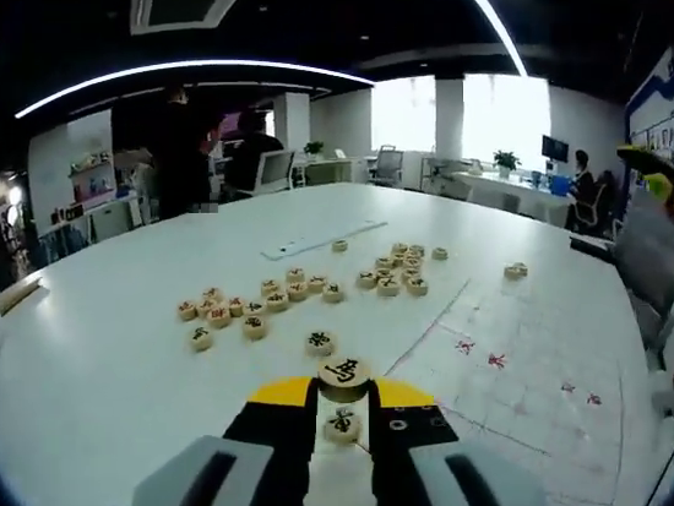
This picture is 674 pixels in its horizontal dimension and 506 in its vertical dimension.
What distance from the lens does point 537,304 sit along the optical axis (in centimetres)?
26.6

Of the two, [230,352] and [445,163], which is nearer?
[230,352]

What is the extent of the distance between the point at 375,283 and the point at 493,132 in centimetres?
480.8

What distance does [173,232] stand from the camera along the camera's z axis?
2.007ft

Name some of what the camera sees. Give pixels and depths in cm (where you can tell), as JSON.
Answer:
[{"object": "flat white strip", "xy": [305, 240], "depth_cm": 50.0}, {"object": "white table", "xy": [108, 362]}, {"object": "paper chessboard", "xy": [514, 374], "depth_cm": 17.5}]

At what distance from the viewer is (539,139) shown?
9.974 feet

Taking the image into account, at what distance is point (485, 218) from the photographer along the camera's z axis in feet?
2.142

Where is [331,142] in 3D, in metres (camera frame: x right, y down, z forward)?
(-0.138, -2.899, 6.383)

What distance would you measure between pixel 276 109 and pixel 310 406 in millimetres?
7219

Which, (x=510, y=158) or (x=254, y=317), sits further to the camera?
(x=510, y=158)

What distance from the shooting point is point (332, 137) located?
631.3 cm

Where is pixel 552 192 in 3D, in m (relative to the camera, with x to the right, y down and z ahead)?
(1.791, -0.521, 1.565)

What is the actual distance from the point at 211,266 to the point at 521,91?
510.7 cm

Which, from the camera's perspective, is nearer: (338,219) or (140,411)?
(140,411)

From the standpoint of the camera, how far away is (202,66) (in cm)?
313.3

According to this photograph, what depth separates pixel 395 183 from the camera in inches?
171.53

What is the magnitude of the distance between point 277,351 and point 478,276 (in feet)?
0.986

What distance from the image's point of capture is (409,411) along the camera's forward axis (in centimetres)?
7.6
